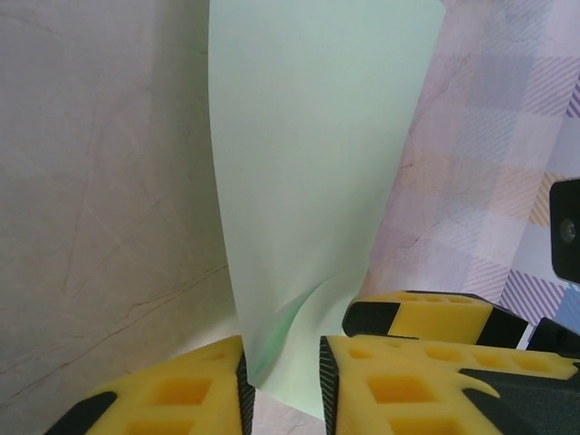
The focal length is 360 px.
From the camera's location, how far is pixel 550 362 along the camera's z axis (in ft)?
0.328

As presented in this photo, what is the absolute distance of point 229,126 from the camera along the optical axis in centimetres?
9.3

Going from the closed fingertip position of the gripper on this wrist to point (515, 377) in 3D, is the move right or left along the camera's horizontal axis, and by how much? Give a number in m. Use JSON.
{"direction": "right", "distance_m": 0.058}

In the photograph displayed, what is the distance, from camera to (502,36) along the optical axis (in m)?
0.206

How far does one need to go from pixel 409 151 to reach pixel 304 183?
65 millimetres

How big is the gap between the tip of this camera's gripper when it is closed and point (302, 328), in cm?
5.4

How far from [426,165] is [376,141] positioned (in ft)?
0.150

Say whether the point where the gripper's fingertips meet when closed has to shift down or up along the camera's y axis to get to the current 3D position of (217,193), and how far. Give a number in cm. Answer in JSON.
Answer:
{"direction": "up", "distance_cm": 4.1}

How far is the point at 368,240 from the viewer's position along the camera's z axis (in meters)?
0.170

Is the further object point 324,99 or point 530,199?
point 530,199

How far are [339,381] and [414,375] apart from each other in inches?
0.59

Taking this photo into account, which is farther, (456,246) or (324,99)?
(456,246)

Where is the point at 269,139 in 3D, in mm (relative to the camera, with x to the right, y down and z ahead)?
(-5, -23, 105)

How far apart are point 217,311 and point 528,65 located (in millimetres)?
303

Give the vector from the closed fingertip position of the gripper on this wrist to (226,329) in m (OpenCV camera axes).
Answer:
(-0.018, -0.002, 0.012)

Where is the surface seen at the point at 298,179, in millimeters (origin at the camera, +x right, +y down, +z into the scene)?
(5, -13, 119)

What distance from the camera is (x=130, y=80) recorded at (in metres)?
0.065

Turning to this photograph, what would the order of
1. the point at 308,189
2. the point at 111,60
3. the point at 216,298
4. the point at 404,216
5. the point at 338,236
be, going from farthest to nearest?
the point at 404,216 → the point at 338,236 → the point at 308,189 → the point at 216,298 → the point at 111,60

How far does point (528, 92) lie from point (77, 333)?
1.176 ft

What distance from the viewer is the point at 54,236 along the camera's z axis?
2.49 inches

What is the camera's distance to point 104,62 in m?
0.061

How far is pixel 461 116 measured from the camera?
0.196 meters

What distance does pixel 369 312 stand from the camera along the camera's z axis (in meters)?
0.158

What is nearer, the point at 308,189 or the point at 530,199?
the point at 308,189

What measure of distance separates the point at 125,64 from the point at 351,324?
134 mm

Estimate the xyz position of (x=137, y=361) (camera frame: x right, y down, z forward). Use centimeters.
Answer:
(-3.5, 3.4, 8.5)

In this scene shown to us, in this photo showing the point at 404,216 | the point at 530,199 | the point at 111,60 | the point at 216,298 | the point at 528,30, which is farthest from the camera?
the point at 530,199
